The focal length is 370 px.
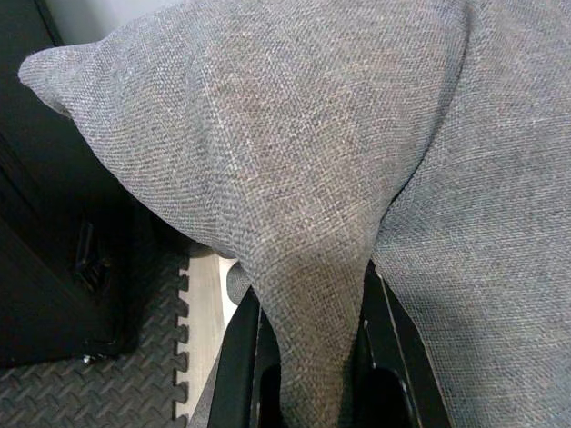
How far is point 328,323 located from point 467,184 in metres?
0.061

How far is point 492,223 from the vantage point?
0.333 ft

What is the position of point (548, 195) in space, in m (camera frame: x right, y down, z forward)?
(0.073, -0.005, 0.101)

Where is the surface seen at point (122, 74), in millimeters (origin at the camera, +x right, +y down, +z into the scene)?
(-46, -40, 105)

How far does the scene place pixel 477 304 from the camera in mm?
96

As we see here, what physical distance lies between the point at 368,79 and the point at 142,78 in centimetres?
6.0

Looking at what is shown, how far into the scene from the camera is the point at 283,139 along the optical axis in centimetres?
7.5

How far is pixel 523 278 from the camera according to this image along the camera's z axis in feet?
0.317

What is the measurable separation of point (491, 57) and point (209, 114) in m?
0.082

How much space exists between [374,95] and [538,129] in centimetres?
5.2

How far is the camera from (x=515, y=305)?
0.309ft

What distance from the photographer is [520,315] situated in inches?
3.66

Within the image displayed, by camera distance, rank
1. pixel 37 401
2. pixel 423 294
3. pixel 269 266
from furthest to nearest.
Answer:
pixel 37 401, pixel 423 294, pixel 269 266

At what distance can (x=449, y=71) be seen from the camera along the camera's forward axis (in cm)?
10.0

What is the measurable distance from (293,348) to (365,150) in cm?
4.3

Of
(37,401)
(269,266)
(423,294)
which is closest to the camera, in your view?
(269,266)

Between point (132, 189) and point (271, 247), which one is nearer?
point (271, 247)

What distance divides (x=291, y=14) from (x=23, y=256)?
42.1 cm

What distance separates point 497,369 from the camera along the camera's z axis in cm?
8.9

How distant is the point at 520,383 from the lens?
8.7cm

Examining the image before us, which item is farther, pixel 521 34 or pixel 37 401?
pixel 37 401

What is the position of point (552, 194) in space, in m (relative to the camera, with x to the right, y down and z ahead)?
(0.074, -0.006, 0.101)

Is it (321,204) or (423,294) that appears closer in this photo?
(321,204)
